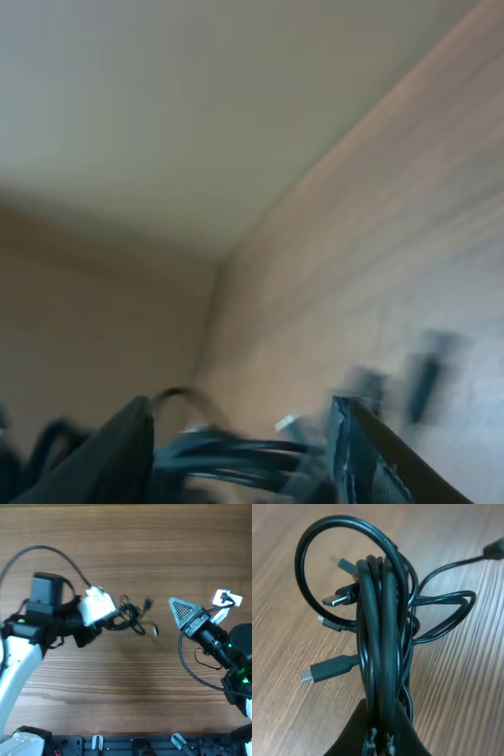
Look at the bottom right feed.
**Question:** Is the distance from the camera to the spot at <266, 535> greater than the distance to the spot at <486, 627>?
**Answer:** Yes

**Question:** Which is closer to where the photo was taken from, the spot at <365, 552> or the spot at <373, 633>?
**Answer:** spot at <373, 633>

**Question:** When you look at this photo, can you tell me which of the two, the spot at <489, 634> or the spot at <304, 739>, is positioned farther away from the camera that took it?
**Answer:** spot at <489, 634>

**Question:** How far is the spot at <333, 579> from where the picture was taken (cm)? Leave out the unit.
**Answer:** 32.0

